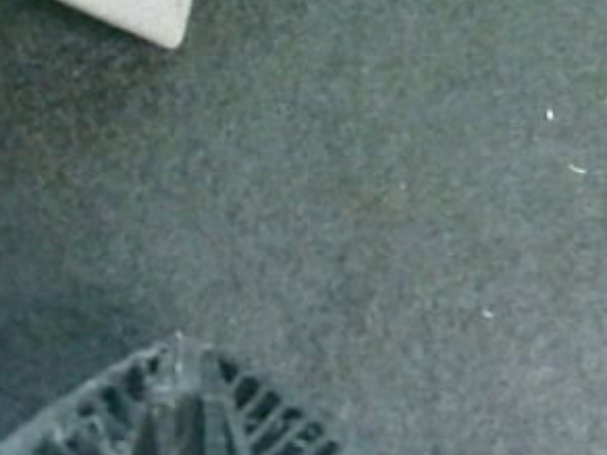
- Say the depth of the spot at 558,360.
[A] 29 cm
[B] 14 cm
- B
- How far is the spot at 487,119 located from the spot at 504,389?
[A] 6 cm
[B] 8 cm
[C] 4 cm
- C
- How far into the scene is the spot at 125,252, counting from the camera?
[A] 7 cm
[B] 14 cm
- B
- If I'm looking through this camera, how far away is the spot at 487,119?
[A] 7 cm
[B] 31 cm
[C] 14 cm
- C
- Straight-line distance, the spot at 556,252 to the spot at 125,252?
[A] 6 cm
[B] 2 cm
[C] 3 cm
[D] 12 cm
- A
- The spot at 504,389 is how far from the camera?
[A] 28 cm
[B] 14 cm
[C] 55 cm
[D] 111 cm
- B
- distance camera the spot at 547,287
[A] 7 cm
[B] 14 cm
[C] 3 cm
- B
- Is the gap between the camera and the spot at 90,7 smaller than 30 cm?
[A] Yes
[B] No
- A
